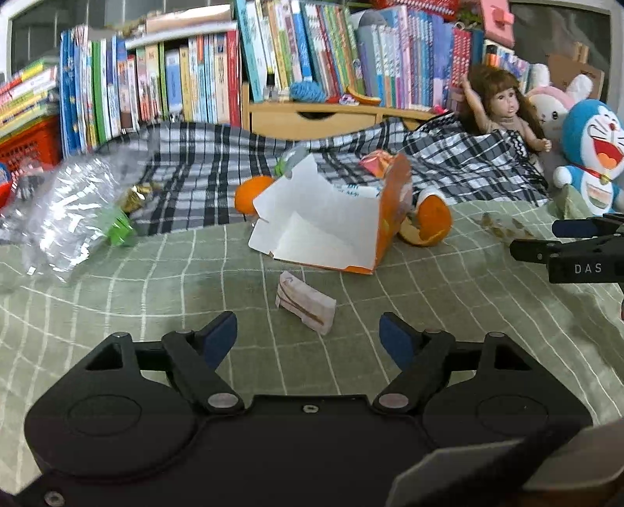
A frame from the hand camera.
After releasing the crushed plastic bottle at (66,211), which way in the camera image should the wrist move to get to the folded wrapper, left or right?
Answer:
right
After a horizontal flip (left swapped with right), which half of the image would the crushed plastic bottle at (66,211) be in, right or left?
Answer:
right
